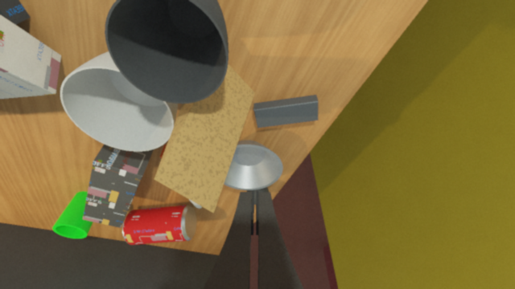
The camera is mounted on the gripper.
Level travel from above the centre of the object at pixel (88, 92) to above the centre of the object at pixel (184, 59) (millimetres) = 105 mm
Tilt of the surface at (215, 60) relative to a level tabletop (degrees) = 81°
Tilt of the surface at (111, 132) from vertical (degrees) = 6°
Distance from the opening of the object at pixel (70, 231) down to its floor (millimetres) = 65 mm
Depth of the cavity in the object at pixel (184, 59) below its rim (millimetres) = 95 mm
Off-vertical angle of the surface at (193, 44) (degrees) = 13°
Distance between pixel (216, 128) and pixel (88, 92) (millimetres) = 148 mm
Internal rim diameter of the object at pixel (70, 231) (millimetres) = 44 mm
